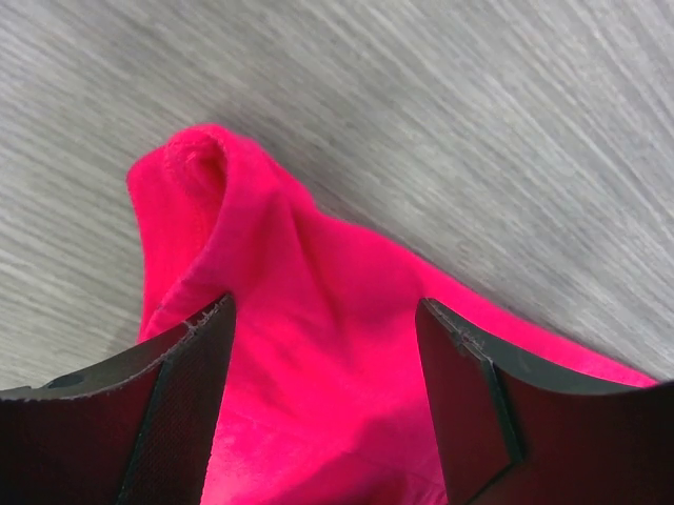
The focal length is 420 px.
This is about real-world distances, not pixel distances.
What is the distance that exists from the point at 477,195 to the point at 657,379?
172mm

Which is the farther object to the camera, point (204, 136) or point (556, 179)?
point (556, 179)

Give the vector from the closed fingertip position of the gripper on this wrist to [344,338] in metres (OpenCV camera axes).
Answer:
(0.006, 0.015, 0.015)

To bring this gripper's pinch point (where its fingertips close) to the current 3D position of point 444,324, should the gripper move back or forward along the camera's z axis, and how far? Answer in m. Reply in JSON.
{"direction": "back", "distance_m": 0.035}

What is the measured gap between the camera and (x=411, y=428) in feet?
0.62

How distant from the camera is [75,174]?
0.412ft

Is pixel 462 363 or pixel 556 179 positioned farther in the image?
pixel 556 179

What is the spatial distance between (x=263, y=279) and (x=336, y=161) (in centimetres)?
4.9

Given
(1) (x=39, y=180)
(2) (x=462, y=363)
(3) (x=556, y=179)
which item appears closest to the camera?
(2) (x=462, y=363)

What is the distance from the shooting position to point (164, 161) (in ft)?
0.42

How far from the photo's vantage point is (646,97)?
16.5cm

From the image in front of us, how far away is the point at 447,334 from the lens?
0.11 metres

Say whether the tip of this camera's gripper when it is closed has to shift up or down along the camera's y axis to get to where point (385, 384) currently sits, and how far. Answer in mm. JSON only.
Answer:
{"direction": "down", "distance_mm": 38}

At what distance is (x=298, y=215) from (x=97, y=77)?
0.07 metres

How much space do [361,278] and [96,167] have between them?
9.5 cm

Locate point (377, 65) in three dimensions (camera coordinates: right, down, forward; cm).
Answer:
(1.3, -6.2, 13.6)

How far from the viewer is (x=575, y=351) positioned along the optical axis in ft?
0.66

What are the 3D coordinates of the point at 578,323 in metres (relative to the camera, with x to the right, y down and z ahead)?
(0.118, 0.034, 0.200)

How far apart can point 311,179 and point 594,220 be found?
0.13 m

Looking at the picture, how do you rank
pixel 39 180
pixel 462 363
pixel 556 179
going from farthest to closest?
pixel 556 179
pixel 39 180
pixel 462 363

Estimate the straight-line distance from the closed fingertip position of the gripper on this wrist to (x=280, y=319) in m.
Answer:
0.02

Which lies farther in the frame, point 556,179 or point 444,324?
point 556,179

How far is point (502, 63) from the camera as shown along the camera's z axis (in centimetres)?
14.6

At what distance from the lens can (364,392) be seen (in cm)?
17.6

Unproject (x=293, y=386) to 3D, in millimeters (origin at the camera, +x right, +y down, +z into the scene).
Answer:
(-18, 53, 167)

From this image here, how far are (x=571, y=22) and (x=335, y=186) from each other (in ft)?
0.34

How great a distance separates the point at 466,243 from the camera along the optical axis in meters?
0.17
